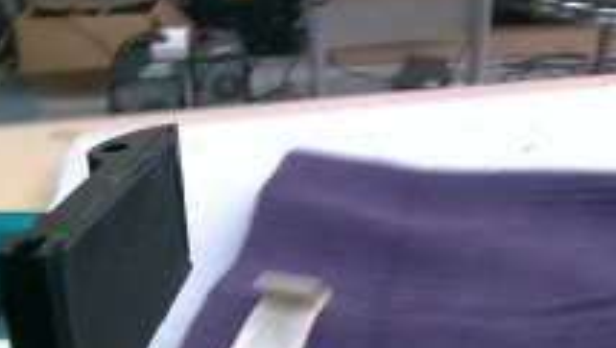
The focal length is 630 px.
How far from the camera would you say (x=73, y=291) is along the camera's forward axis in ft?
0.232

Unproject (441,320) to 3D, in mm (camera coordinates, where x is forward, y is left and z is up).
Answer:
(209, -45, -49)

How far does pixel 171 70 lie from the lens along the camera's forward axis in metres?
1.537

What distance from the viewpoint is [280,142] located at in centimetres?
40.2

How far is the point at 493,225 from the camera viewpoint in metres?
0.271

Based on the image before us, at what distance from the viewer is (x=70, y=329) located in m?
0.071

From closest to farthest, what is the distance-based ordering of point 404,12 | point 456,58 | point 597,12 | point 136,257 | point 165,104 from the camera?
1. point 136,257
2. point 597,12
3. point 165,104
4. point 404,12
5. point 456,58

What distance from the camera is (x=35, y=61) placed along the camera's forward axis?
7.909 ft

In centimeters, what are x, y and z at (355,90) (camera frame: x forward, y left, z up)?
(242.6, -18.9, 32.8)

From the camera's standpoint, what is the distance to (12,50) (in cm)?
283.8

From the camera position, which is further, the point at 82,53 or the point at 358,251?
the point at 82,53

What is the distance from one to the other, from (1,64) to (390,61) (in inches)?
68.26

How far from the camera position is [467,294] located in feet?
0.726

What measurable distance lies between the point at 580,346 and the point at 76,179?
27.7 cm

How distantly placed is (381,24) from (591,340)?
6.003 ft

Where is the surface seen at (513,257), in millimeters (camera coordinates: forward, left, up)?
(236, -79, -32)

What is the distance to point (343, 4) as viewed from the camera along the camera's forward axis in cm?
186.4

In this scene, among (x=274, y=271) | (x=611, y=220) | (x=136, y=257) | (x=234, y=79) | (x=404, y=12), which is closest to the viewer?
(x=136, y=257)

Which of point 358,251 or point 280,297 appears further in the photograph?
point 358,251

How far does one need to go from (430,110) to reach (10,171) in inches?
11.14

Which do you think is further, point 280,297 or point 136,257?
point 280,297

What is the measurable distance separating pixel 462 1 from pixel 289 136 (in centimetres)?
176.3

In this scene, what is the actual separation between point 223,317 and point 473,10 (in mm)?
1970
